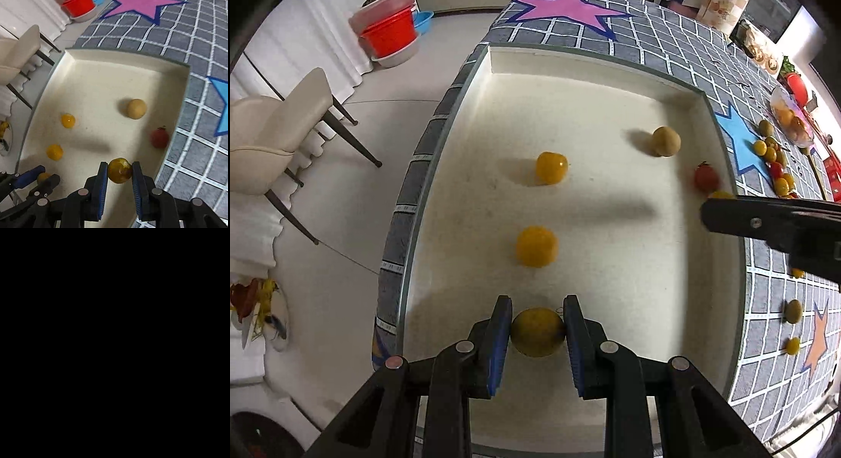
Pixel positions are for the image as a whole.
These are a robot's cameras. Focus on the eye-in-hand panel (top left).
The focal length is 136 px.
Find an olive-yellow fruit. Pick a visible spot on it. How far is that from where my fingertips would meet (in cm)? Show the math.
Where the fingertips would meet: pixel (120, 169), depth ≈ 12.9 cm
Olive-yellow fruit: pixel (119, 172), depth ≈ 11.1 cm
Forward = object depth − fingertip depth = 11.1 − 12.9 = -1.8 cm
Right of the fingertips ≈ 0.0 cm
Down from the fingertips ≈ -0.2 cm
Total distance = √(forward² + right² + down²) = √((-1.8)² + 0.0² + (-0.2)²) = 1.8 cm
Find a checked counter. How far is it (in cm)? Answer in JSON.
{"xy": [210, 37], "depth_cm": 15.9}
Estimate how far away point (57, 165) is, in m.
0.196
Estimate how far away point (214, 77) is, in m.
0.152
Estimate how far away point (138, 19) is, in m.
0.208
